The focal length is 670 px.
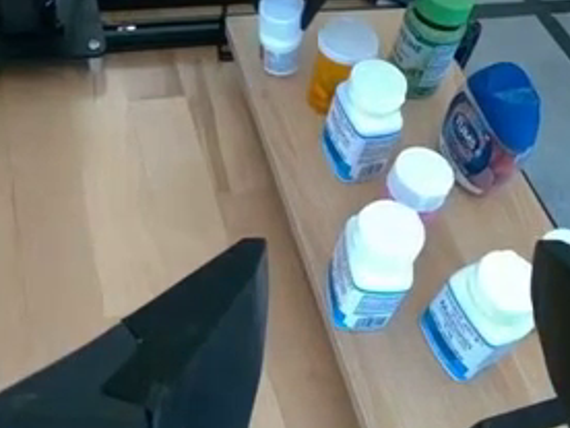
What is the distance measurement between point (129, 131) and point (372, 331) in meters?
0.26

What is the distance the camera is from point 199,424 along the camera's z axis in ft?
0.24

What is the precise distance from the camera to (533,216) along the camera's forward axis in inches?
19.85

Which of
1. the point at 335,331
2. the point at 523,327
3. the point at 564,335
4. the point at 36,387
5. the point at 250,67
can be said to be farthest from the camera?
the point at 250,67

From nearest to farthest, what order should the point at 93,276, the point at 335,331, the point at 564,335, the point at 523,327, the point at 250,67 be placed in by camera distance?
the point at 564,335 < the point at 523,327 < the point at 335,331 < the point at 93,276 < the point at 250,67

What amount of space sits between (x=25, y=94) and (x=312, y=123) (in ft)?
0.78

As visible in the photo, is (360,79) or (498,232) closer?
(360,79)

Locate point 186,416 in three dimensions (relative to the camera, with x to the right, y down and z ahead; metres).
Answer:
(-0.010, 0.020, 0.070)

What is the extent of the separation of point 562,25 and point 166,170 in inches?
80.22

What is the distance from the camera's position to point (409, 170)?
41.2cm

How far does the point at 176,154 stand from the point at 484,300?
11.06 inches

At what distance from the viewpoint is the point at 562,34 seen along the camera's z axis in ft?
7.06

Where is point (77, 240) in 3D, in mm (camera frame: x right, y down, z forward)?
(-146, 18, 485)

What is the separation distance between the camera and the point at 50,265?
0.47 meters

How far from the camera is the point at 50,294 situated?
0.46 m

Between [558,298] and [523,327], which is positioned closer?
[558,298]

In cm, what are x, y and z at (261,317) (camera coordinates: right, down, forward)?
(-0.3, 1.5, 10.3)

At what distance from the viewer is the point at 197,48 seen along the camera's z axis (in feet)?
2.02

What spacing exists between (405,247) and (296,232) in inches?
4.47

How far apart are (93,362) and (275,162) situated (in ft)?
1.41

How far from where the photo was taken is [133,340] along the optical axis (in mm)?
74

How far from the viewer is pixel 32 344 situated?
0.44m

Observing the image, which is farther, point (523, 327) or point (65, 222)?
point (65, 222)
